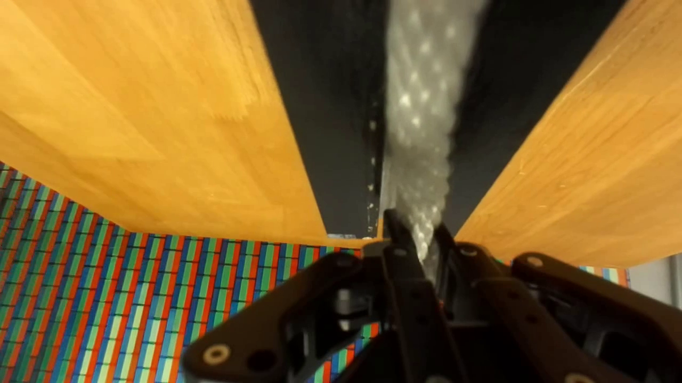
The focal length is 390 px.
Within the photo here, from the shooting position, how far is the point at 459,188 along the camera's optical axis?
14.3 cm

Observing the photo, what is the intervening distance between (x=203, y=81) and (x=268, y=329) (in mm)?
145

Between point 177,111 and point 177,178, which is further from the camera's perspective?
point 177,178

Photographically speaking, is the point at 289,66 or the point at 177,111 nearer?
the point at 289,66

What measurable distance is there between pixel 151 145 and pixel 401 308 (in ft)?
0.76

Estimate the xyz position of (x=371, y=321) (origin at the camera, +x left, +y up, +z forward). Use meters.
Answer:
(-0.009, -0.040, 0.124)

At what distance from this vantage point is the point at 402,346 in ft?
0.25

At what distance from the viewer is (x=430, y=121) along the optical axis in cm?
10.4

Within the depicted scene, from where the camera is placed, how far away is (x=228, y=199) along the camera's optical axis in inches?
13.96

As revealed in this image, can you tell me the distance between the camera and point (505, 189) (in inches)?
11.15

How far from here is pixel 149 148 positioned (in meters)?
0.27

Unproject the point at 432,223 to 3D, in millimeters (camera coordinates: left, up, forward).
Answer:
(-34, -11, 146)

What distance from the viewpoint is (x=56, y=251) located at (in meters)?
0.81

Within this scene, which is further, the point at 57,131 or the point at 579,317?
the point at 57,131

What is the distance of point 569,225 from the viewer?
1.115ft

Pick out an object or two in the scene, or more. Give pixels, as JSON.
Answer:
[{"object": "white rope", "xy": [421, 123]}]

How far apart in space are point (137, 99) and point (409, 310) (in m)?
0.20

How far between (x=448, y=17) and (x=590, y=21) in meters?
0.03
